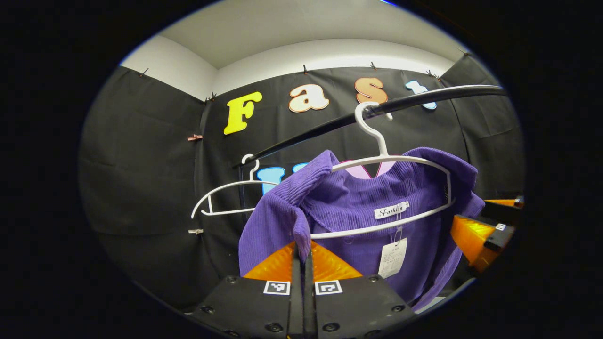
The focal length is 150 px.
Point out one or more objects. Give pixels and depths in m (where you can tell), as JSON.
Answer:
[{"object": "empty white hanger", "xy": [226, 197]}, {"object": "purple corduroy shirt", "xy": [367, 202], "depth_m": 0.195}, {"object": "black rail", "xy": [424, 96]}]

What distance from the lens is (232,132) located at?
2.863 ft

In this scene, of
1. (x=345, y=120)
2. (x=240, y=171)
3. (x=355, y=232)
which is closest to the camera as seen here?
(x=355, y=232)

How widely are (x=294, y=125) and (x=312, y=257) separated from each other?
31.29 inches

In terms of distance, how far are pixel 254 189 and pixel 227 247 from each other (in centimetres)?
51.3

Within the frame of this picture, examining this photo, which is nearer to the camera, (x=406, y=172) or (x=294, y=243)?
(x=294, y=243)

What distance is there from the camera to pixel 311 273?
7.7 cm

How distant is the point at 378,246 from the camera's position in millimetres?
171

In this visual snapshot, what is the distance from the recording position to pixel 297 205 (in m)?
0.14

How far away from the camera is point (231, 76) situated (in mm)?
1412

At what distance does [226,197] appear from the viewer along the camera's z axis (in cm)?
82.7

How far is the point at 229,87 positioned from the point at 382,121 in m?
1.70

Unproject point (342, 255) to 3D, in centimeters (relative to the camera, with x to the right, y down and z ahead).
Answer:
(5.8, 13.3, 17.4)

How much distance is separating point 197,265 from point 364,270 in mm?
1090

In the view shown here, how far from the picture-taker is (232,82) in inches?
54.68

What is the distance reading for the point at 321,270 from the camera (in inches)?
3.23

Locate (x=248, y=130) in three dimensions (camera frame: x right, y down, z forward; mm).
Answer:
(-317, -290, 851)

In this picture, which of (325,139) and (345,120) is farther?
(325,139)
